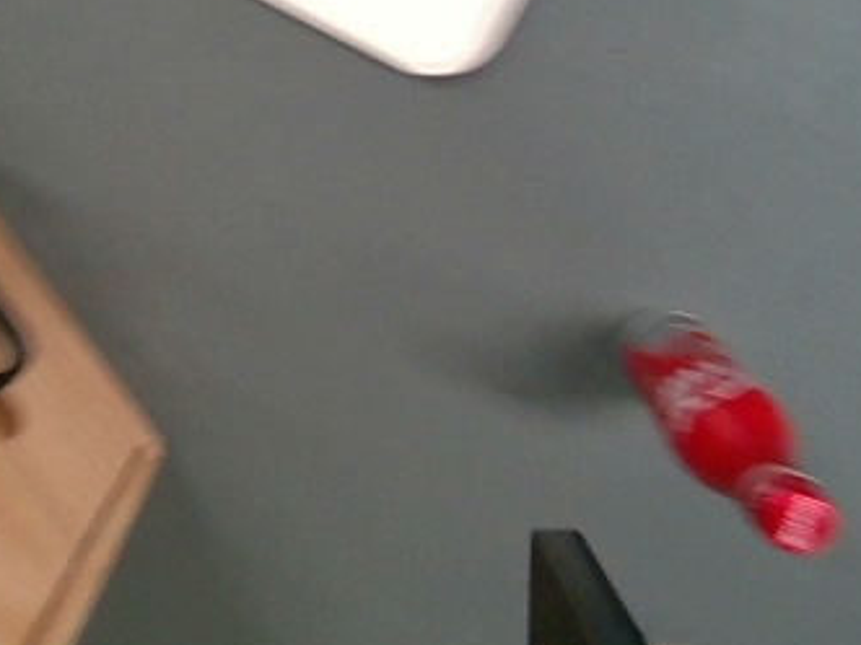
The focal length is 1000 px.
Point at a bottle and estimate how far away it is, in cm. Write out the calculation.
Location: (727, 428)
Opposite edges: (689, 471), (770, 394)
Span in the image = sqrt((770 - 689)**2 + (471 - 394)**2) = 112 px
Physical span ~ 5.2 cm
Distance = focal length * physical span / span in the image = 1000 * 5.2 / 112 = 46.4 cm
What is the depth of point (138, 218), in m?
0.580
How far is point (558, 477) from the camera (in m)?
0.593
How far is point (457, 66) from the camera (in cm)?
54.7
